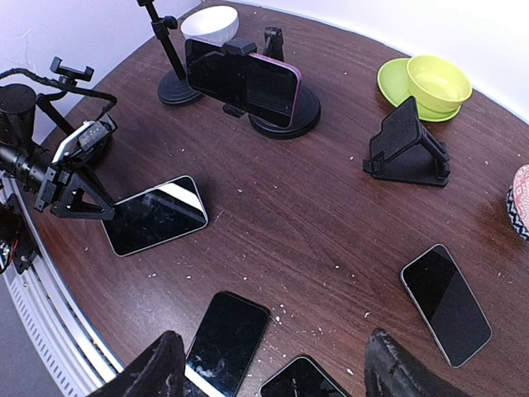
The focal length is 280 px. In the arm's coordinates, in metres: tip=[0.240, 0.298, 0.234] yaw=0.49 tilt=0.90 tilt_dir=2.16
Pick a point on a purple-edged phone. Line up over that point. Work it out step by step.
Purple-edged phone: at (259, 84)
Going straight down, the gripper lands at: (298, 336)
Gap right in the image ≈ -0.018 m
Gap up in the image ≈ 0.226 m
Image right, in the arm's axes = (cos(yaw), sin(yaw)) = (cos(0.49), sin(0.49)) = (0.882, 0.471)
Image up, in the arm's axes = (-sin(yaw), cos(yaw)) = (-0.471, 0.882)
Move = gap right × image right + gap up × image up = -0.018 × (0.882, 0.471) + 0.226 × (-0.471, 0.882) = (-0.122, 0.191) m
Goal = tip + move = (0.240, 0.298) + (-0.122, 0.191) = (0.118, 0.489) m
Distance to move = √((-0.122)² + 0.191²) = 0.227 m
Lined up before the move (within 0.02 m)? 0.227 ≥ 0.02, so no
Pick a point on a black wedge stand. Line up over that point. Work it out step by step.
Black wedge stand: at (395, 145)
Going straight down, the gripper lands at: (298, 336)
Gap right in the image ≈ 0.130 m
Gap up in the image ≈ 0.198 m
Image right, in the arm's axes = (cos(yaw), sin(yaw)) = (cos(0.49), sin(0.49)) = (0.882, 0.471)
Image up, in the arm's axes = (-sin(yaw), cos(yaw)) = (-0.471, 0.882)
Move = gap right × image right + gap up × image up = 0.130 × (0.882, 0.471) + 0.198 × (-0.471, 0.882) = (0.021, 0.236) m
Goal = tip + move = (0.240, 0.298) + (0.021, 0.236) = (0.261, 0.534) m
Distance to move = √(0.021² + 0.236²) = 0.237 m
Lined up before the move (within 0.02 m)? 0.237 ≥ 0.02, so no
